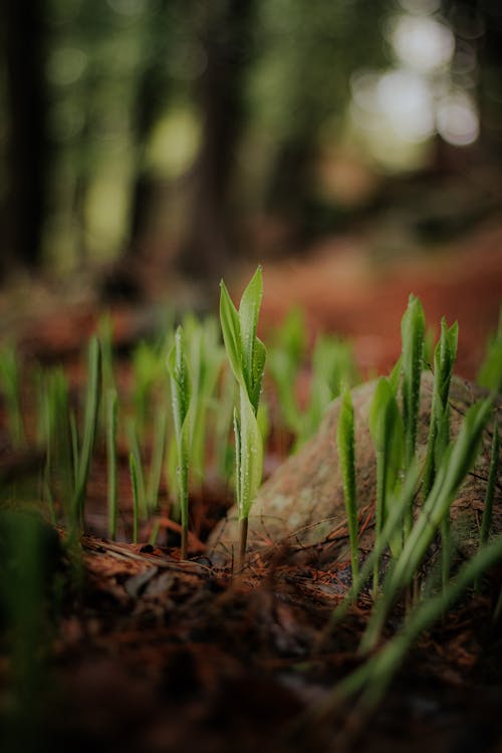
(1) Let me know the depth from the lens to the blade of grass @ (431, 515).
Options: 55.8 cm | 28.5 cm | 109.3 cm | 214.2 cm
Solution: 28.5 cm
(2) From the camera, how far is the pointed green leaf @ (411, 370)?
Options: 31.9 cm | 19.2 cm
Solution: 31.9 cm
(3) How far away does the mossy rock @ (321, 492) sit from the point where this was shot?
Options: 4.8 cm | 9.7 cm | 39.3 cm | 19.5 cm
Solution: 39.3 cm
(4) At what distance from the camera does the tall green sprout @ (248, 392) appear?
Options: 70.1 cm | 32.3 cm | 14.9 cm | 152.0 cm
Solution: 32.3 cm
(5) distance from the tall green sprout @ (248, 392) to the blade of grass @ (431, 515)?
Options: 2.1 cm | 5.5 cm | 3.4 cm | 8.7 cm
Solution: 8.7 cm
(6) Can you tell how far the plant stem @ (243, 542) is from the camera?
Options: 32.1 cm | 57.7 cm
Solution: 32.1 cm
